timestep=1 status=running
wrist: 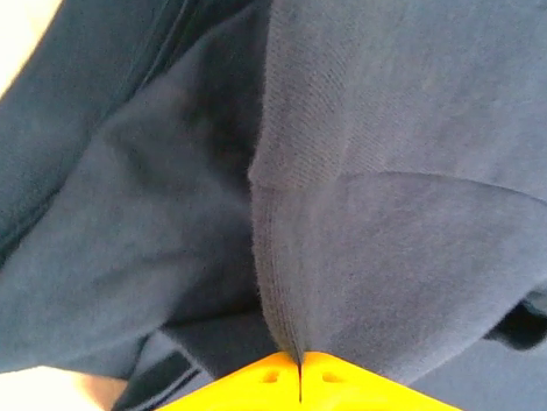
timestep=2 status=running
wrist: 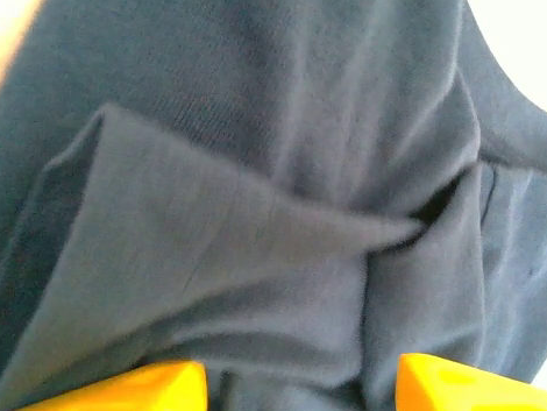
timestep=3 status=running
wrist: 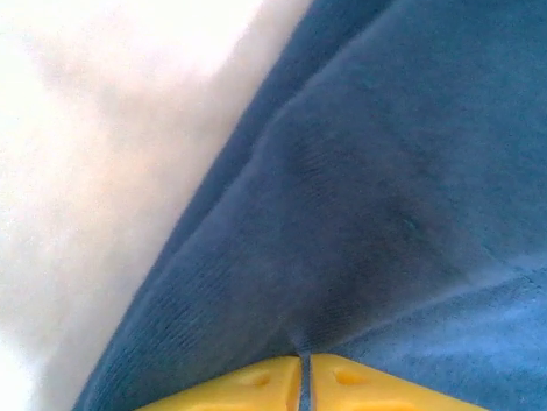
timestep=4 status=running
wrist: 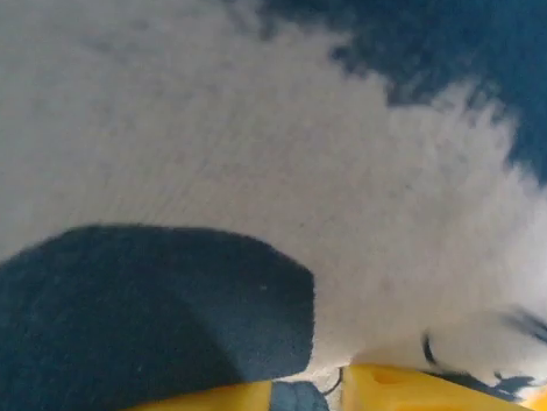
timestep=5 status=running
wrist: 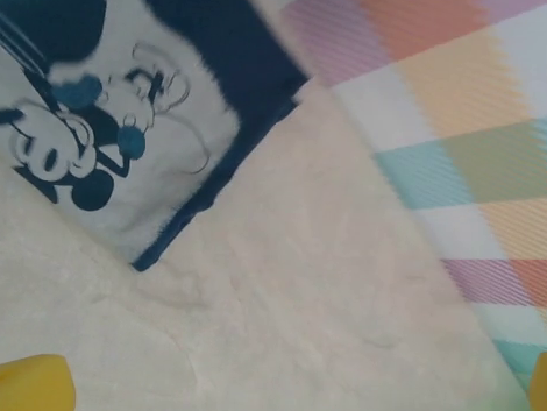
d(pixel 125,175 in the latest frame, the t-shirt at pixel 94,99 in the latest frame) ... 48 mm
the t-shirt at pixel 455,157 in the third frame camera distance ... 83 mm
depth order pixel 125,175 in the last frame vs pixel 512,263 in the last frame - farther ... pixel 512,263 in the last frame
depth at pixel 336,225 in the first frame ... 141 mm
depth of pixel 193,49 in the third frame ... 61 mm
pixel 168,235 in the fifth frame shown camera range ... 301 mm
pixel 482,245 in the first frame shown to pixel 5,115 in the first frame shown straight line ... 154 mm
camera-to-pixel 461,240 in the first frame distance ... 160 mm
